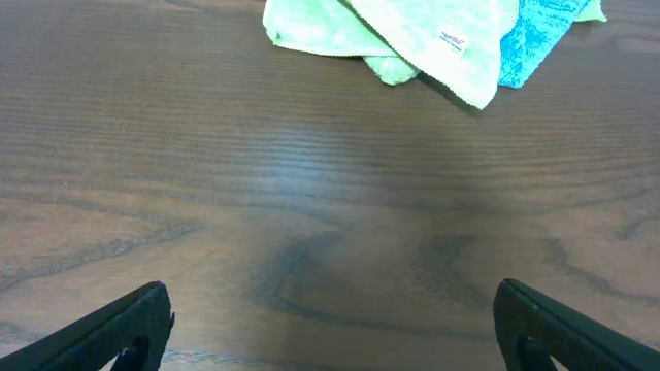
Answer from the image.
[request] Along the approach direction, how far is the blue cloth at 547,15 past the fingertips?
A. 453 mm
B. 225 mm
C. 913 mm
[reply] B. 225 mm
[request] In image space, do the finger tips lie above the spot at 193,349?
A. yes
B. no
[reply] A. yes
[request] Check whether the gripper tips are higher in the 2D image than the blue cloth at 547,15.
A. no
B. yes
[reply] A. no
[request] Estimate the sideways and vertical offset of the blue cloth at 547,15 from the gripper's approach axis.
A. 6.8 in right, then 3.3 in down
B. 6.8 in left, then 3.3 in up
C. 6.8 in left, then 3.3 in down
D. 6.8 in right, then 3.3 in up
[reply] D. 6.8 in right, then 3.3 in up
